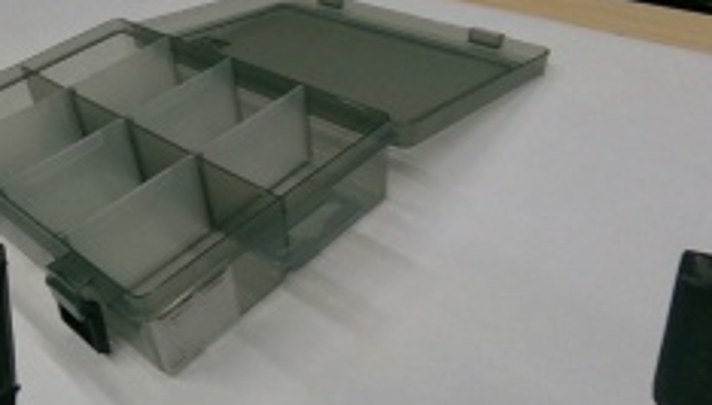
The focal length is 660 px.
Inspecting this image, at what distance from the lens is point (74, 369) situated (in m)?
0.228

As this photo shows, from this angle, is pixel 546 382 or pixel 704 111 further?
pixel 704 111

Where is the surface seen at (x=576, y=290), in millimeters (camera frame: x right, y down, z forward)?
(78, 32, 251)

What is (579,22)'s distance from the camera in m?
0.441

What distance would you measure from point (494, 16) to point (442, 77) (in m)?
0.096

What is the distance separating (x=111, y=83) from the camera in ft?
1.064

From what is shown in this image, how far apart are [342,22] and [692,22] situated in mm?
213

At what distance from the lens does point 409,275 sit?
26.1cm

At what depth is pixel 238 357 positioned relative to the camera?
231 mm

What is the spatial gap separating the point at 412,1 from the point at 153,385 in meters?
0.336

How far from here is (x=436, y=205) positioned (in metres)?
0.293

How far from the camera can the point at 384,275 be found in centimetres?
26.1

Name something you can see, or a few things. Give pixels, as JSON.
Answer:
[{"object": "box", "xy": [156, 172]}]

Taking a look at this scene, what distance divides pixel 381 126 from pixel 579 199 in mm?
91

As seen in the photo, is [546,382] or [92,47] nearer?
[546,382]

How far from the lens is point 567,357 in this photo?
22.8 cm

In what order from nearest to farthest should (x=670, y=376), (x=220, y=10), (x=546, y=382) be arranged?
(x=670, y=376)
(x=546, y=382)
(x=220, y=10)

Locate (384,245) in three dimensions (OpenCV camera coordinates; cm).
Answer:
(1.1, 1.8, 27.5)
